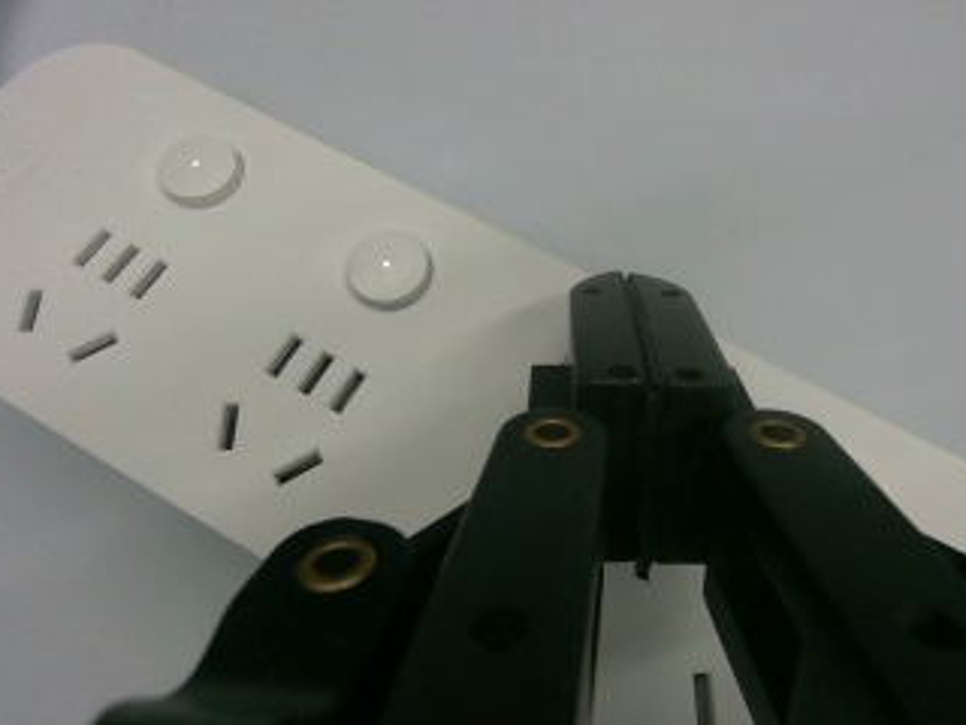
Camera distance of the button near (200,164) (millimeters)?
121 mm
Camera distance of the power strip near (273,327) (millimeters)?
112 mm
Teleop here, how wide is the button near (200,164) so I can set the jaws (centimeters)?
1.5 cm
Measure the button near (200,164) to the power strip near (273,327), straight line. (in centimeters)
3.7 cm
